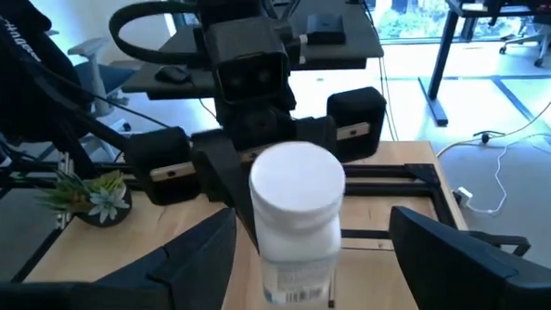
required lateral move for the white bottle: left
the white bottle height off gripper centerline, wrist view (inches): 1 down
